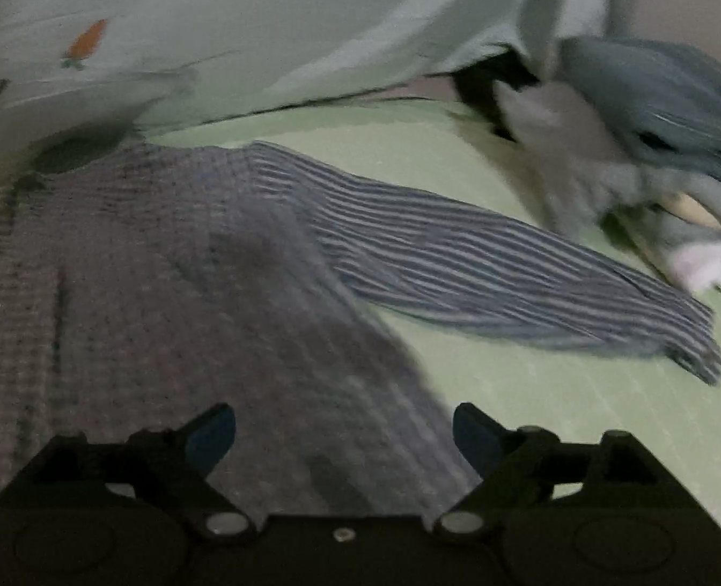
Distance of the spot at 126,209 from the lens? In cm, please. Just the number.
33.4
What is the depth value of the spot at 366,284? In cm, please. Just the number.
27.1
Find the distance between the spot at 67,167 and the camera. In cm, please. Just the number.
38.7
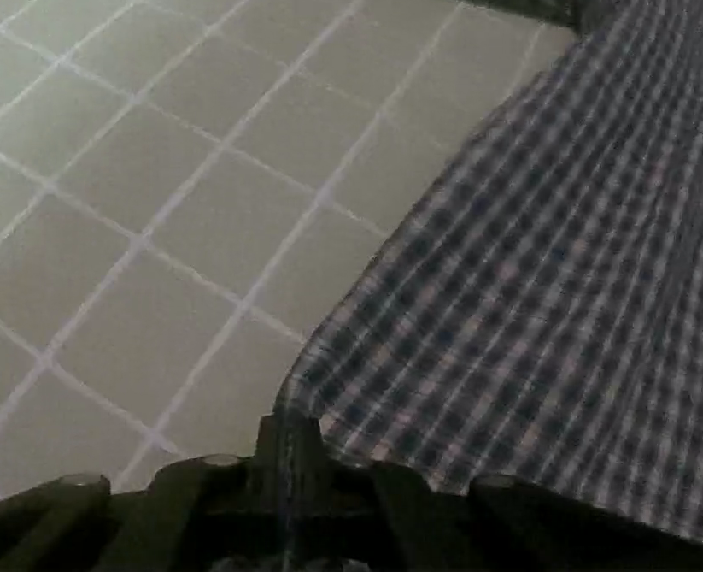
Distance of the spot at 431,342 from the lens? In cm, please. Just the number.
18.2
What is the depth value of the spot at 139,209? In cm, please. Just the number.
20.6
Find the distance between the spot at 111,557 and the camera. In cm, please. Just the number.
6.5
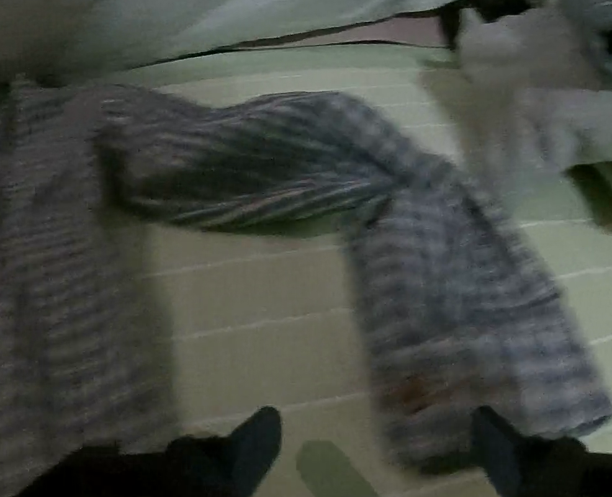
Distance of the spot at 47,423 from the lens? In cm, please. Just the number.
16.2
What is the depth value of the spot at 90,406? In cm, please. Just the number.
16.8
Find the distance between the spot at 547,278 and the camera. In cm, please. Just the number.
19.6
